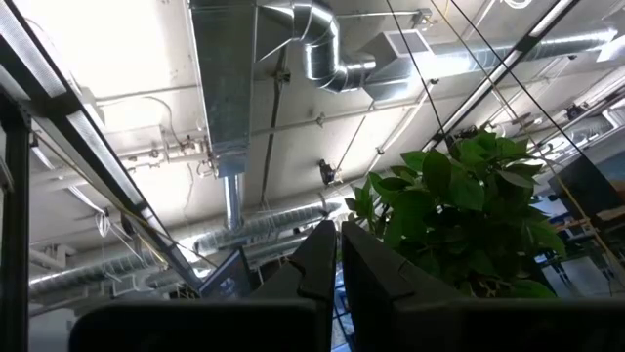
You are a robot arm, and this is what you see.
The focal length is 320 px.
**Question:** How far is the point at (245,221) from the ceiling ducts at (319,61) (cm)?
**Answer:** ~248.5 centimeters

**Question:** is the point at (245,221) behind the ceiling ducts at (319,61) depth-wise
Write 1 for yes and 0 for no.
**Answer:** 1

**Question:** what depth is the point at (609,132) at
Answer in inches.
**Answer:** ~169.9 inches

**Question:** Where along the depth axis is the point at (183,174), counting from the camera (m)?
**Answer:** ~3.040 meters

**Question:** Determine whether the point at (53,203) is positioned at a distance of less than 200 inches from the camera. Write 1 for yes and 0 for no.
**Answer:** 1

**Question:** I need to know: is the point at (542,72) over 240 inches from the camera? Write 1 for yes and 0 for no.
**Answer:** 0

